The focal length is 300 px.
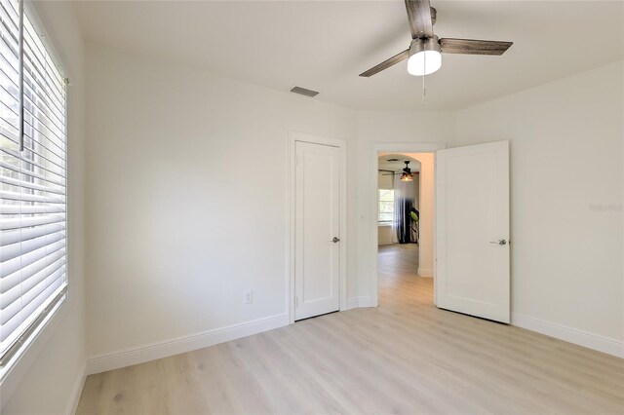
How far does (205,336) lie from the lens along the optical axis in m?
2.81

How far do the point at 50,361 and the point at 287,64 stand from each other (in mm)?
2582

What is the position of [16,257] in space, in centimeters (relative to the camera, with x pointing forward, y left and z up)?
(109, 106, -18)

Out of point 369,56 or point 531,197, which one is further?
point 531,197

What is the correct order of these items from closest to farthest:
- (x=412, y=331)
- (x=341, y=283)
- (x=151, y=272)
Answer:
(x=151, y=272) → (x=412, y=331) → (x=341, y=283)

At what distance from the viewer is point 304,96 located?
345cm

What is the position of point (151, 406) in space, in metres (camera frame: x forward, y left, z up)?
(1.97, 1.05, -1.30)

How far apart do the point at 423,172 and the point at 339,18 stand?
422 cm

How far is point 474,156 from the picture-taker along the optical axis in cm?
363

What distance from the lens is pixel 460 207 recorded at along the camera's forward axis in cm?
374

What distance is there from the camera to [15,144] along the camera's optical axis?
1138 mm

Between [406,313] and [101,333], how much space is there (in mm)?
3113

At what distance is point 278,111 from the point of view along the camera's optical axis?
3.28 metres

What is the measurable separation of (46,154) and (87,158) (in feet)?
2.45

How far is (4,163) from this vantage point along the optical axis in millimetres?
950

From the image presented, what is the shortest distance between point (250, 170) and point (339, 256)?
155cm

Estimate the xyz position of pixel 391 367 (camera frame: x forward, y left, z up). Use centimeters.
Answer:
(246, -64, -130)

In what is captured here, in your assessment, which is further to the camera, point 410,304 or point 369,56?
point 410,304

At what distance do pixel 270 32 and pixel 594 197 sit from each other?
324 centimetres

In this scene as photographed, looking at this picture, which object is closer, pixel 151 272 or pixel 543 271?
pixel 151 272

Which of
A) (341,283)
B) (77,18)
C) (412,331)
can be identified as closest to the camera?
(77,18)

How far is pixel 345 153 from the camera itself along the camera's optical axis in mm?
3824

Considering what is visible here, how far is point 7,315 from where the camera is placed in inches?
39.5
